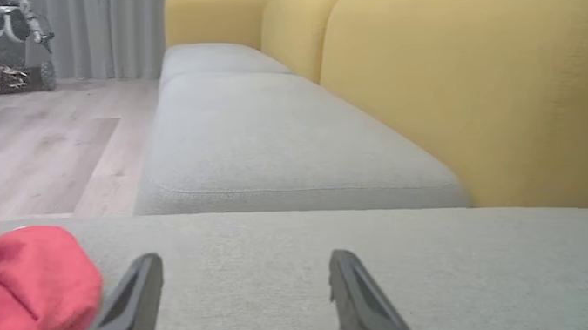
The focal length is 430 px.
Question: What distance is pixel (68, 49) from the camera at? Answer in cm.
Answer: 340.7

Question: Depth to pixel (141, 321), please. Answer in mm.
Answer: 80

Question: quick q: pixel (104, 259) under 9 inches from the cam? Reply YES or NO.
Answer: NO

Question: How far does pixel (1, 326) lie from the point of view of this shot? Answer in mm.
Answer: 203

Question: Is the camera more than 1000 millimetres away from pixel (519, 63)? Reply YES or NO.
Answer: NO

